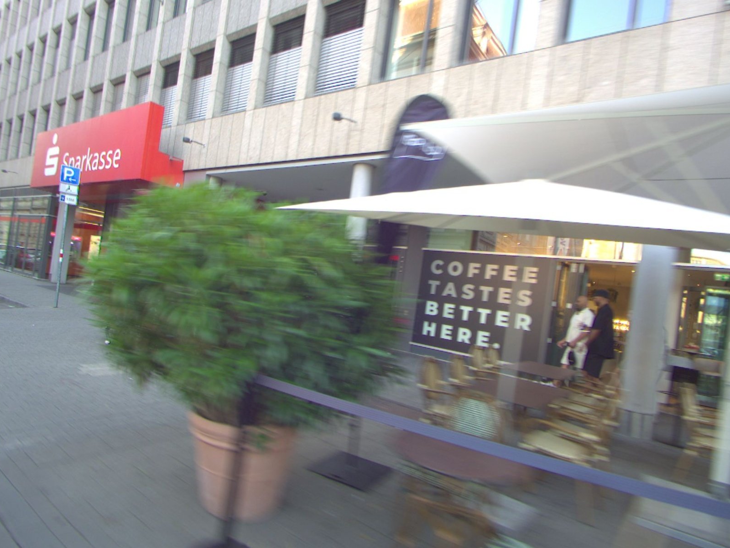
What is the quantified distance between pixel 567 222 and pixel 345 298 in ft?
3.74

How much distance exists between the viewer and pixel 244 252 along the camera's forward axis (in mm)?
2319

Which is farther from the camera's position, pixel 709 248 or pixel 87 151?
pixel 87 151

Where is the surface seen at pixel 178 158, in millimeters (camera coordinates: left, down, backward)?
(5339, -3158, -12649)

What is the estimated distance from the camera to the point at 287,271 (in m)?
2.33

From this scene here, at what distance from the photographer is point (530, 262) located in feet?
10.1

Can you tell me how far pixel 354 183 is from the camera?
360 inches

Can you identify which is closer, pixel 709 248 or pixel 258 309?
pixel 258 309

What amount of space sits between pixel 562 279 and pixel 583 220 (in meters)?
8.45

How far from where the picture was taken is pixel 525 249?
121 inches

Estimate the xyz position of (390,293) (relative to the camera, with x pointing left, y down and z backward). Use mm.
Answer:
(-148, 112, -2710)

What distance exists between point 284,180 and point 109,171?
543 cm

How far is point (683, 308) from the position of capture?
11.1m

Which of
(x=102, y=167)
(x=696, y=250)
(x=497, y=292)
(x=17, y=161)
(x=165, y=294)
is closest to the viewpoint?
(x=165, y=294)

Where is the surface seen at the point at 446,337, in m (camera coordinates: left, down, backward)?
(-1.96, 1.48, -10.97)

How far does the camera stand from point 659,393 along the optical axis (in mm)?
6052

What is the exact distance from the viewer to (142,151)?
37.7ft

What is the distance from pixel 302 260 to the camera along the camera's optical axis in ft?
7.98

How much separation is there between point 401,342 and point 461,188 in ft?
3.44

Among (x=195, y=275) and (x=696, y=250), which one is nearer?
(x=195, y=275)

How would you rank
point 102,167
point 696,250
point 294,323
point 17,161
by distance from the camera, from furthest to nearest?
1. point 17,161
2. point 102,167
3. point 696,250
4. point 294,323

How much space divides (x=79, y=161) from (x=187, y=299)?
14.8 metres

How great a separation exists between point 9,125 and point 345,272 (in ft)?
94.4
